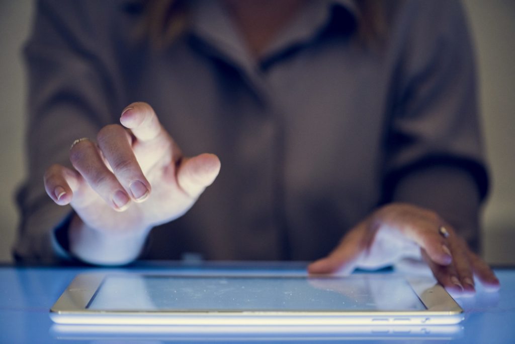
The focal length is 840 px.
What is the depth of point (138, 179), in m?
0.489
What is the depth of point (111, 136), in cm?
51.7
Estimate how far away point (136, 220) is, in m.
0.581
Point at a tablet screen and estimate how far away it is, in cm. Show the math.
Position in the image: (254, 293)
Edges: (94, 295), (416, 295)
Size in pixels = 416 - 94 = 322 px
Actual size ≈ 19.6 cm
Distance from the camera = focal length × actual size / size in pixels = 840 × 19.6 / 322 = 51.1 cm
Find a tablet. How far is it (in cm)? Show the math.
Position in the image: (254, 300)
Edges: (59, 300), (460, 310)
Size in pixels = √((460 - 59)² + (310 - 300)²) = 401 px
Actual size ≈ 23.6 cm
Distance from the camera = focal length × actual size / size in pixels = 840 × 23.6 / 401 = 49.4 cm
